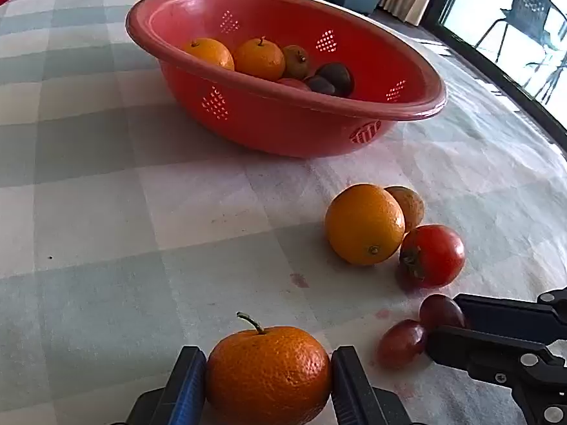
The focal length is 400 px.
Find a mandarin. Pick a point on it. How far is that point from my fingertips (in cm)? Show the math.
Where the fingertips would meet: at (266, 360), depth ~ 13.1 cm
Mandarin: at (268, 389), depth ~ 10.4 cm
Ahead = object depth - fingertip depth = 10.4 - 13.1 = -2.7 cm
Right of the fingertips ~ 0.1 cm
Down from the fingertips ~ 0.1 cm
Straight-line distance = sqrt(ahead**2 + right**2 + down**2) = sqrt((-2.7)**2 + 0.1**2 + 0.1**2) = 2.7 cm
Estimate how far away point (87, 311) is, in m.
0.14
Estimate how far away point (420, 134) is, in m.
0.28
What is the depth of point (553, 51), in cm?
172.4
